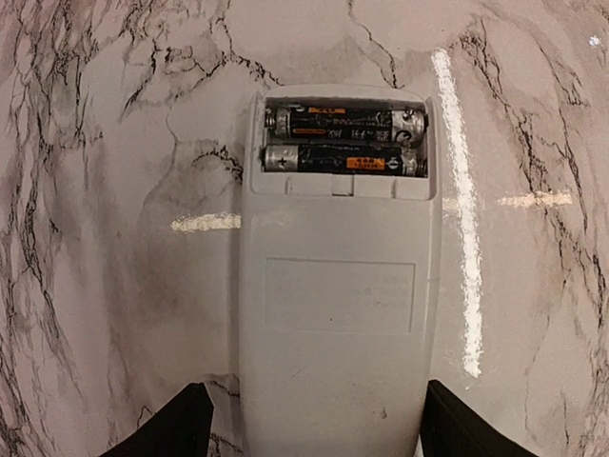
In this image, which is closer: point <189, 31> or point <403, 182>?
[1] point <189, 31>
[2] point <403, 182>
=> 2
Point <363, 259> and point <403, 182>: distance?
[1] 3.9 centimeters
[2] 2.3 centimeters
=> 2
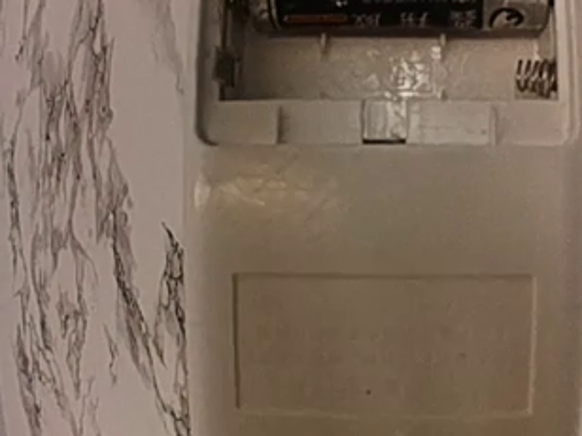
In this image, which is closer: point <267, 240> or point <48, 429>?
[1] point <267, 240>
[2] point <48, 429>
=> 1
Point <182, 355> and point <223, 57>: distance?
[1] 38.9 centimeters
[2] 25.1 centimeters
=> 2
